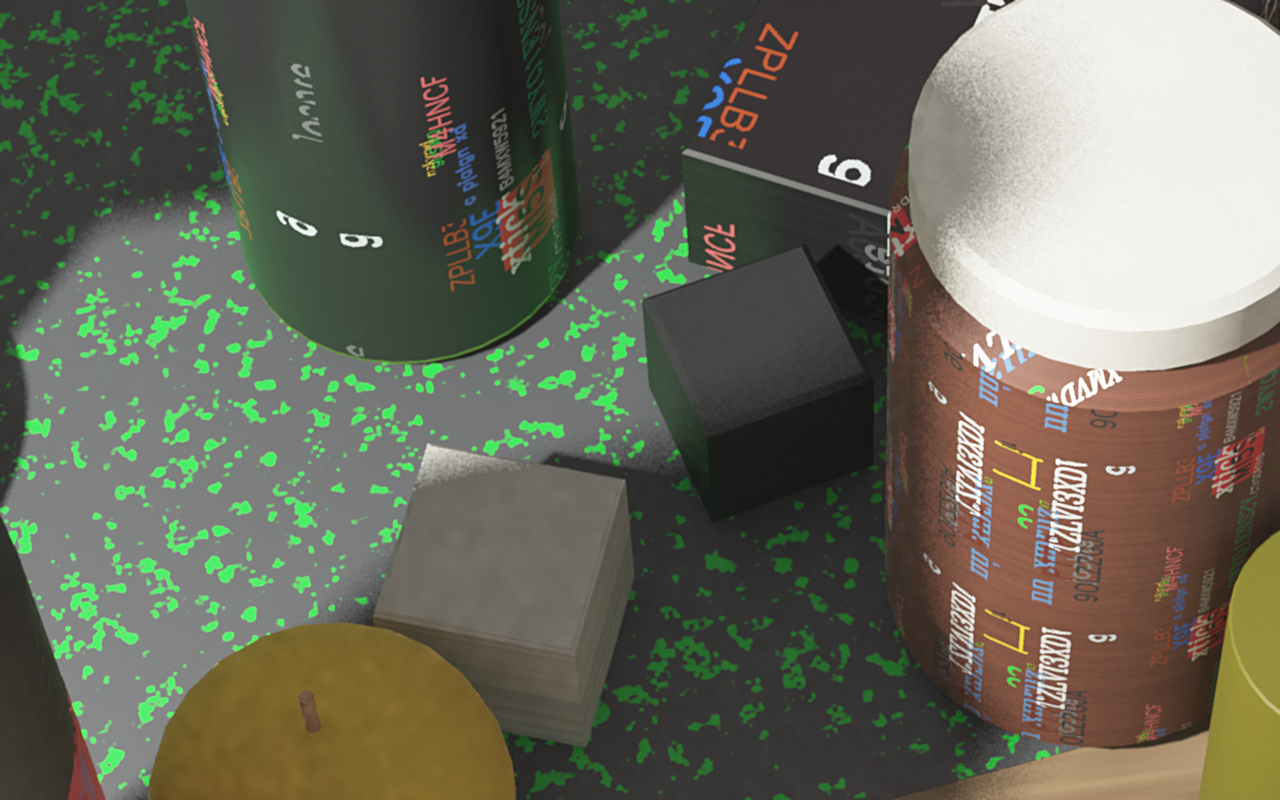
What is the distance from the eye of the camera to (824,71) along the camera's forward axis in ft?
2.437

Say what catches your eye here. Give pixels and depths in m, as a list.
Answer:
- block (515,584): 0.687 m

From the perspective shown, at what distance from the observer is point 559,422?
747 mm

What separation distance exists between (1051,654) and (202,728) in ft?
0.474

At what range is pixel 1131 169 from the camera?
0.605 metres

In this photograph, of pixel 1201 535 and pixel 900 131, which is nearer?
pixel 1201 535

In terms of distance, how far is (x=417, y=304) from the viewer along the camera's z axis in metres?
0.734

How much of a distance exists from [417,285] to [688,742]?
0.099 m

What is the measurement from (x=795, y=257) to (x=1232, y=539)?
115 mm

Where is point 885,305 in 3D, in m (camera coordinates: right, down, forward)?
(0.047, -0.018, 0.750)

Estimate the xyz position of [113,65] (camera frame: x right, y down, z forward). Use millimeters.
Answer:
(-107, -68, 798)

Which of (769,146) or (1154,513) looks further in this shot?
(769,146)

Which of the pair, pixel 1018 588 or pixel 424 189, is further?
pixel 424 189

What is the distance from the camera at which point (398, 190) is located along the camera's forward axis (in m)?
0.704

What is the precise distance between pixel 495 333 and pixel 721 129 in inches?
2.32

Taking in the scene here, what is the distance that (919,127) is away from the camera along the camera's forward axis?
61.2 centimetres

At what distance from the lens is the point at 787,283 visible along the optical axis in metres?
0.723

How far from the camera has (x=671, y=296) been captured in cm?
72.2
